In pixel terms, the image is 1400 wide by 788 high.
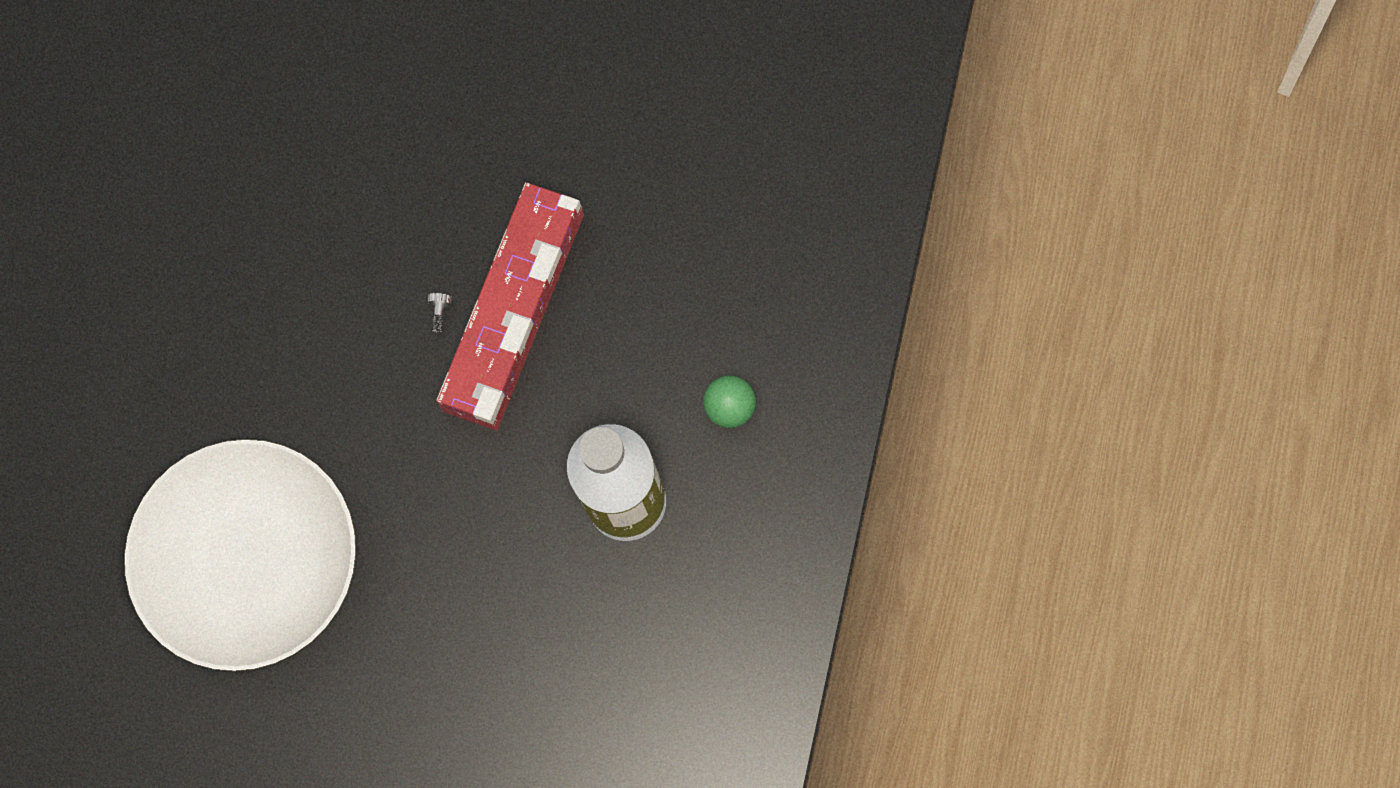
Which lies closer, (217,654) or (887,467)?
(217,654)

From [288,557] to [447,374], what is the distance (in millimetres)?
185

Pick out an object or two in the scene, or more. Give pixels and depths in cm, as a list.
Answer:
- box (510, 306): 181.2 cm
- ball (729, 401): 178.0 cm

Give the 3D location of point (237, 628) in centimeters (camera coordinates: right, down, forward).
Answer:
(-34.9, 17.7, 179.5)

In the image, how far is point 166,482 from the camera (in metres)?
1.790

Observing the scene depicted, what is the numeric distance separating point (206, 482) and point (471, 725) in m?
0.275

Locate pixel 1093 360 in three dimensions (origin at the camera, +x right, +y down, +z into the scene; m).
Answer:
(0.427, -0.036, 2.579)

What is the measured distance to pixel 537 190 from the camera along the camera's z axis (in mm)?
1833

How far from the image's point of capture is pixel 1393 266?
258.3cm

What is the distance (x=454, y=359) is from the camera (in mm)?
1805

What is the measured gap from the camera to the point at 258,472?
1809mm

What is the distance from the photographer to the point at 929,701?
250.3cm

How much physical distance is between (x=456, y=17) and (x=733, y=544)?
486 millimetres

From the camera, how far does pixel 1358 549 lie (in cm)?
251.2

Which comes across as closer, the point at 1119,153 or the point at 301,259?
the point at 301,259

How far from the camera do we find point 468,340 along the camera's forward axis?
5.930ft

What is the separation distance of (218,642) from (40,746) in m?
0.158
